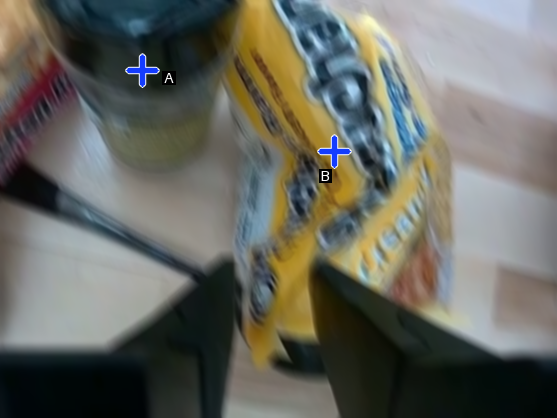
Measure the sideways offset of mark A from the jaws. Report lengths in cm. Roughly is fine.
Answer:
left: 3 cm
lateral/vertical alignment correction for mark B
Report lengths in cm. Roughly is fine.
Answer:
right: 2 cm, then up: 3 cm
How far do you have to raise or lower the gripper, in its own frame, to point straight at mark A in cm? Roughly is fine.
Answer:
up: 6 cm
